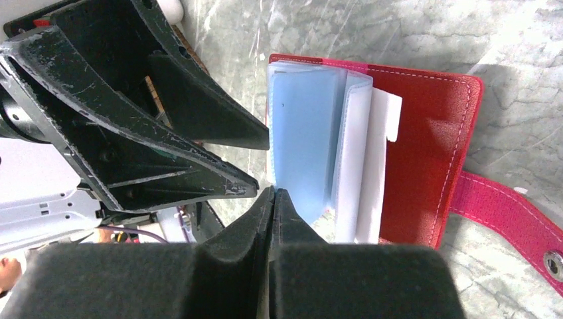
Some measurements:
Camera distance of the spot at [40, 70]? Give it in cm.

10.9 centimeters.

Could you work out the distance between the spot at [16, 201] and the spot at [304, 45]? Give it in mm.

440 millimeters.

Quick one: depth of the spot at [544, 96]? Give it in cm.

10.4 centimeters.

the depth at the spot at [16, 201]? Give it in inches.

15.1 inches.

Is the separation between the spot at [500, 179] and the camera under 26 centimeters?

Yes.

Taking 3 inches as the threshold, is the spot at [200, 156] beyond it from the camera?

Yes.

